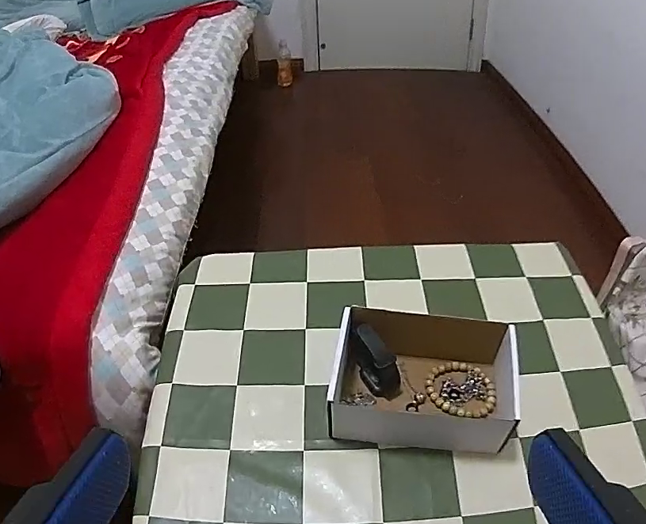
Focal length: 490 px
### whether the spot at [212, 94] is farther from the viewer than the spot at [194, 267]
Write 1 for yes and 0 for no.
1

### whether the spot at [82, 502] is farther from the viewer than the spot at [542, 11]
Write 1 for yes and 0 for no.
0

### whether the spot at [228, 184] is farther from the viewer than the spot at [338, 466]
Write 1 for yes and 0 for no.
1

